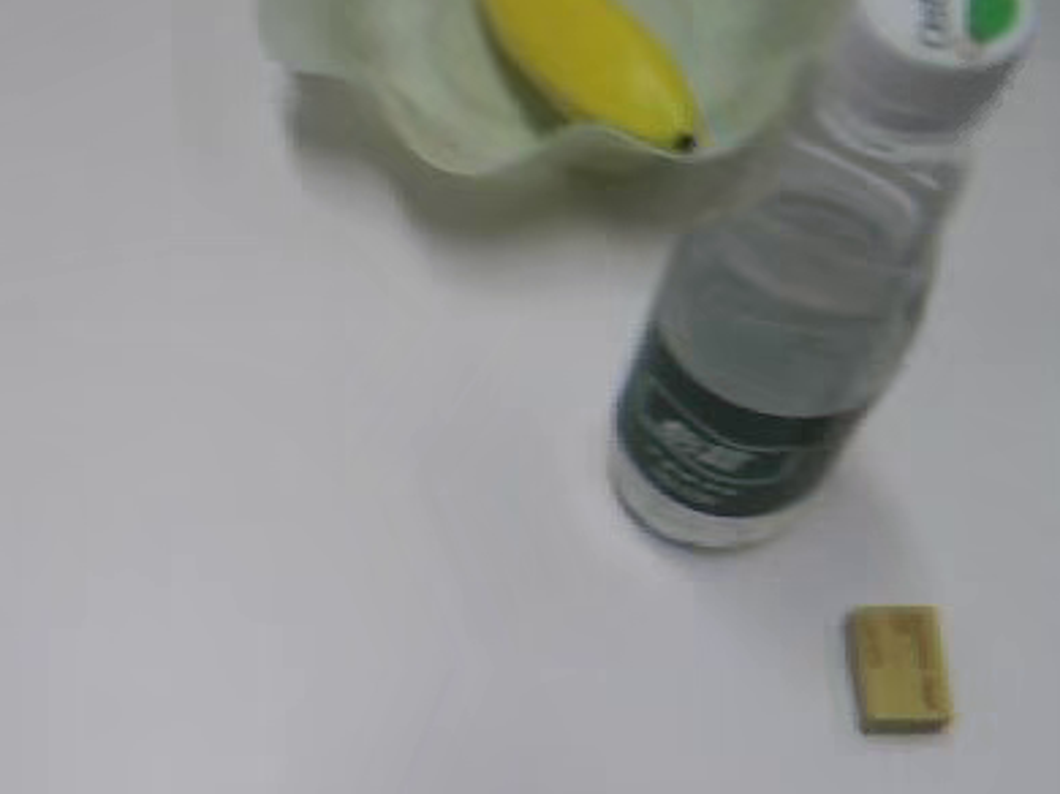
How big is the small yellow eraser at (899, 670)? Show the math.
True size ≈ 3.1 cm
Edge pixels: (890, 609), (909, 732)
Size in pixels = √((909 - 890)² + (732 - 609)²) = 124 px
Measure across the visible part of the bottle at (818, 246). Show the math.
True size ≈ 4.0 cm
Edge pixels: (737, 210), (926, 294)
Size in pixels = √((926 - 737)² + (294 - 210)²) = 207 px
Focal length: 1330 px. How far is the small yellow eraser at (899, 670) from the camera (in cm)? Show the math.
Distance = focal length × true size / size in pixels = 1330 × 3.1 / 124 = 33.2 cm
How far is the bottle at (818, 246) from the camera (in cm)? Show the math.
Distance = focal length × true size / size in pixels = 1330 × 4.0 / 207 = 25.7 cm
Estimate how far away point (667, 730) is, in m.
0.340
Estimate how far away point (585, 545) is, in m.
0.364
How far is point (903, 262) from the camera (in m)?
0.248
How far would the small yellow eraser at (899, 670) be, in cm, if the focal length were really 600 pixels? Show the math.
Distance = focal length × true size / size in pixels = 600 × 3.1 / 124 = 15.0 cm
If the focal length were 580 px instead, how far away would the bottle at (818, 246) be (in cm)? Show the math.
Distance = focal length × true size / size in pixels = 580 × 4.0 / 207 = 11.2 cm
